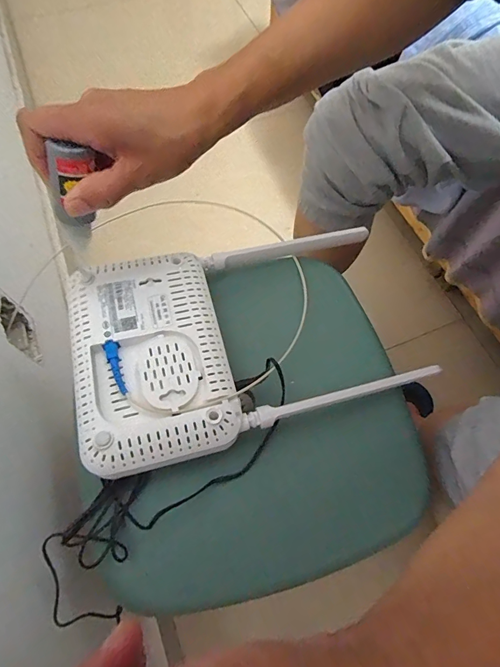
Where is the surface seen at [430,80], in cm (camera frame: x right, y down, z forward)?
(17.3, -24.3, 36.8)

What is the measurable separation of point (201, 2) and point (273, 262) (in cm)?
163.2

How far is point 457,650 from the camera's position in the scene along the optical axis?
0.111m

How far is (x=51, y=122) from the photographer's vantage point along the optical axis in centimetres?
24.2

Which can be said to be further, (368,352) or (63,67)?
(63,67)

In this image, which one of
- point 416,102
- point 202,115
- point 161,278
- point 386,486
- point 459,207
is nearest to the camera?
point 202,115

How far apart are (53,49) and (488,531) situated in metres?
1.812

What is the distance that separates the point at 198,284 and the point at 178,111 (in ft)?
0.435

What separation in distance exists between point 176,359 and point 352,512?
7.18 inches

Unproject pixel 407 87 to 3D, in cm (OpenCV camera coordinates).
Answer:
(15.2, -23.8, 37.0)

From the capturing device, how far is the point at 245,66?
10.36 inches

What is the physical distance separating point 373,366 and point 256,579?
0.191 metres

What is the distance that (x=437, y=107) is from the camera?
37.2cm

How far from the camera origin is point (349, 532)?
293mm

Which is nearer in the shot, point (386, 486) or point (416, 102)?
point (386, 486)

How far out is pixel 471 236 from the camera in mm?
679

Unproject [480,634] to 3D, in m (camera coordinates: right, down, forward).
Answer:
(0.070, 0.092, 0.117)

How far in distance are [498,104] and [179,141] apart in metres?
0.319

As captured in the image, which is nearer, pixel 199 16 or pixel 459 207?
pixel 459 207

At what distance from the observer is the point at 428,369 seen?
32.4cm

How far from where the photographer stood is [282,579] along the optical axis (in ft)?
0.924

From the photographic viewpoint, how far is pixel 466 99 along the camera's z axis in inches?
14.59

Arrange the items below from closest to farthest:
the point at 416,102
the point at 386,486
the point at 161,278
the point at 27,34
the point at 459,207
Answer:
the point at 386,486 → the point at 161,278 → the point at 416,102 → the point at 459,207 → the point at 27,34
